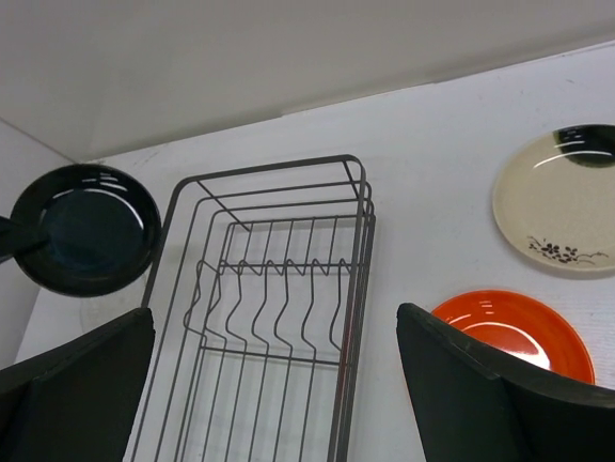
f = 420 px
Query: If you push the bright orange round plate near x=511, y=321 toward the centre of the photo, on which side of it are you, left or right?
Result: right
Query: Which side of the frame should the arm head for if it wants to touch the cream plate near x=561, y=193: left or right?
Result: right
Query: Turned upside down by a half turn, would the image show the bright orange round plate near x=511, y=321 in its left half?
Result: yes
